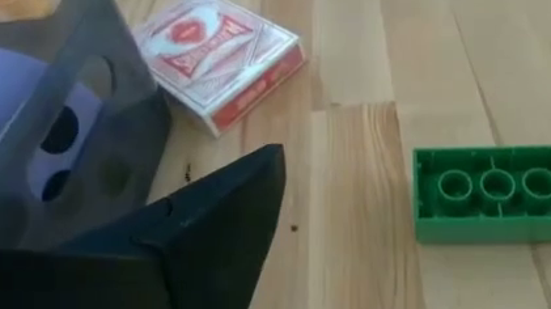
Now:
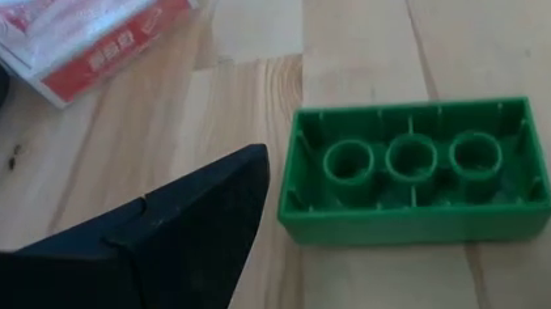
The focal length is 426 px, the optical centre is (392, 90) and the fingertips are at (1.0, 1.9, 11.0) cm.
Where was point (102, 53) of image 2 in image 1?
[246, 96]
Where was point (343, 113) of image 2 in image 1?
[448, 152]
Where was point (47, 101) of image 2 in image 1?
[209, 132]
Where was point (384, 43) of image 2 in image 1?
[456, 95]
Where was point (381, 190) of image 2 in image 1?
[475, 205]
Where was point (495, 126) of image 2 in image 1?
out of view
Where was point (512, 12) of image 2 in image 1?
[550, 75]
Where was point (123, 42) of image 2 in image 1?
[259, 88]
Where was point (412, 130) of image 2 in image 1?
[494, 164]
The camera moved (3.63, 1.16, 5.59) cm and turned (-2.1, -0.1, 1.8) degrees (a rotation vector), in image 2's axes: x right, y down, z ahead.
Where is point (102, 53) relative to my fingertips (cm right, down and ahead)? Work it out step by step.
Match in image 1: (246, 96)
Lens distortion: small
Without the rotation = (246, 96) rotated by (2.1, 0.1, -1.8) degrees = (247, 85)
Disparity in x = 247 - 102 = 145 px
Pixels from centre = 247 - 392 = -145 px
Depth = (focal length * move right - pixels from centre * move ahead) / disparity = (426 * 3.63 - (-145) * 5.59) / 145 = (1546.38 - (-810.55)) / 145 = 2356.93 / 145 = 16.3 cm
Right of the camera ≈ -11.3 cm
Down from the camera ≈ -1.5 cm
Offset = (right, down, depth) - fingertips = (-11.3, -1.5, 16.3) - (1.0, 1.9, 11.0) = (-12.3, -3.4, 5.3) cm
Would closing now pinch that exact spot? no
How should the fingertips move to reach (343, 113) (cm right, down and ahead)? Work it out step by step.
Match in image 1: (448, 152)
Lens distortion: small
Without the rotation = (448, 152) rotated by (2.1, 0.1, -1.8) degrees = (450, 134)
Disparity in x = 450 - 343 = 107 px
Pixels from centre = 450 - 392 = 58 px
Depth = (focal length * move right - pixels from centre * move ahead) / disparity = (426 * 3.63 - 58 * 5.59) / 107 = (1546.38 - 324.22) / 107 = 1222.16 / 107 = 11.4 cm
Right of the camera = (x - centre x) * depth / focal length = (343 - 392) * 11.4 / 426 = -1.3 cm
Down from the camera = (y - centre y) * depth / focal length = (113 - 90) * 11.4 / 426 = 0.6 cm
Offset = (right, down, depth) - fingertips = (-1.3, 0.6, 11.4) - (1.0, 1.9, 11.0) = (-2.3, -1.3, 0.4) cm
Would closing now pinch that exact spot? maybe
